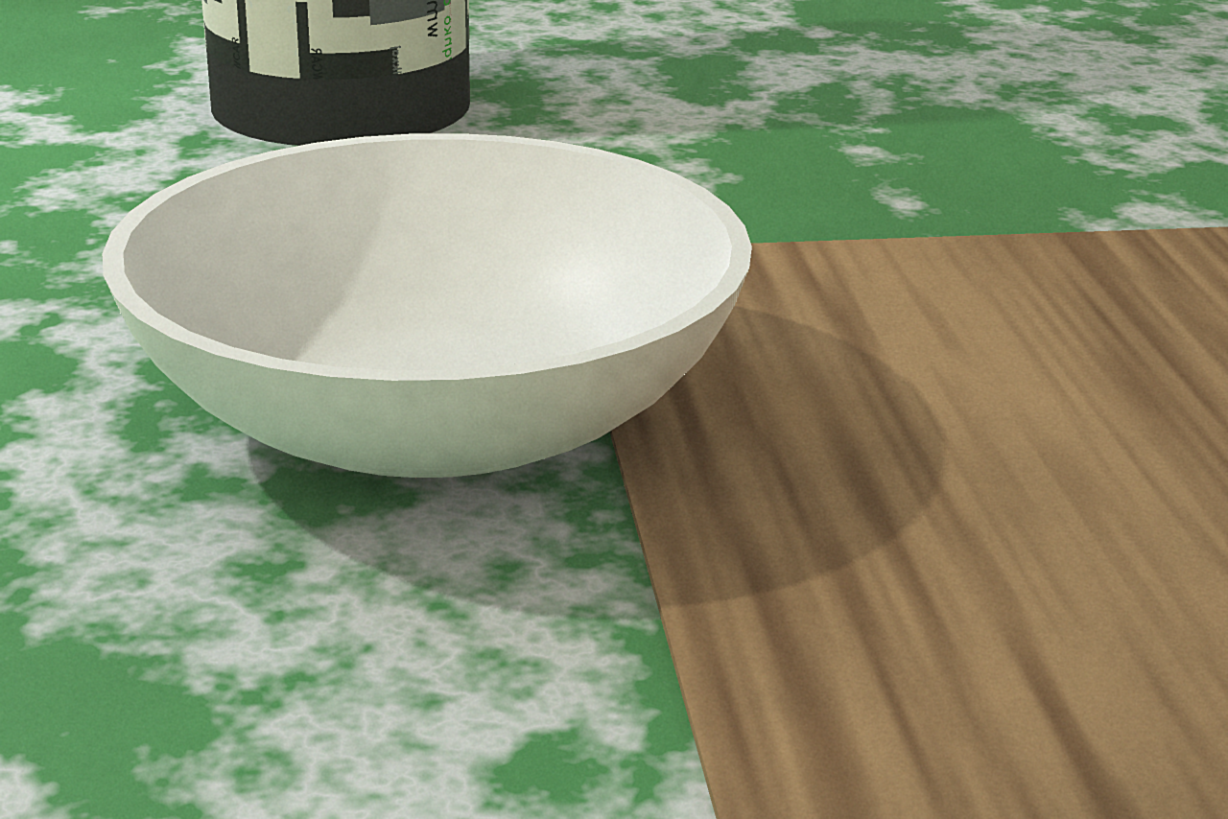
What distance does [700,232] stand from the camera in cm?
31.4

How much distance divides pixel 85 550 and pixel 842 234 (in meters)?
0.169

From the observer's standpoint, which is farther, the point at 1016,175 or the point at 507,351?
the point at 1016,175

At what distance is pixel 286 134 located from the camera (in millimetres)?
424

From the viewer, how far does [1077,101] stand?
0.460m

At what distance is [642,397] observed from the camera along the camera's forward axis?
0.910 ft

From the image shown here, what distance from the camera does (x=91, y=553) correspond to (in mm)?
274

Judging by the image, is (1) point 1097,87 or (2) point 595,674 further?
(1) point 1097,87

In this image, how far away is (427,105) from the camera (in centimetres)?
42.9

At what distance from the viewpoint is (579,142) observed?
42.9 centimetres

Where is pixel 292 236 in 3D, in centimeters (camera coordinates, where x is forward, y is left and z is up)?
(33.1, 5.4, 2.9)

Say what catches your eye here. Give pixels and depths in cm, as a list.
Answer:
- bowl [428,295]: 33.5 cm

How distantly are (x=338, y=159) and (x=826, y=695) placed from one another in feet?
0.460

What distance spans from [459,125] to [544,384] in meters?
0.188

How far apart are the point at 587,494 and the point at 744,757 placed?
6.8 cm

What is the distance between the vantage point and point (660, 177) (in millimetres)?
325

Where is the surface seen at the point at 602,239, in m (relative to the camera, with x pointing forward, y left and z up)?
(0.332, 0.002, 0.029)

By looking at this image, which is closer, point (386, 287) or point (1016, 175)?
point (386, 287)
